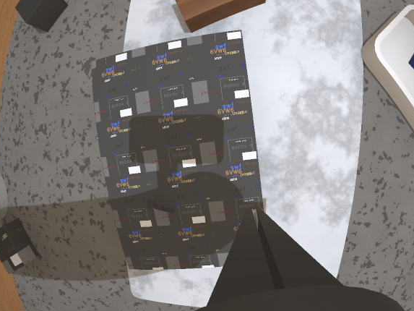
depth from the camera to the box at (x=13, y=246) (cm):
25.3
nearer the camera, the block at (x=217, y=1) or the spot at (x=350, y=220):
block at (x=217, y=1)
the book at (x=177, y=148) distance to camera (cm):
21.7
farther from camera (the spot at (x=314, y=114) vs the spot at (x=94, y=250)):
spot at (x=94, y=250)
